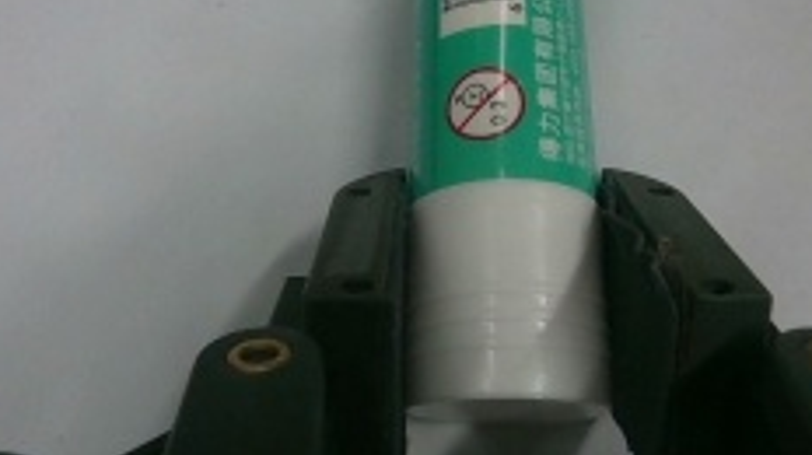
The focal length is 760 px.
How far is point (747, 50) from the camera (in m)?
0.122
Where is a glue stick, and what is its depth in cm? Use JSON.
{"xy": [505, 323], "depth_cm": 7.6}
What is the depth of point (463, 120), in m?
0.084
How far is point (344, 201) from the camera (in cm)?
8.8
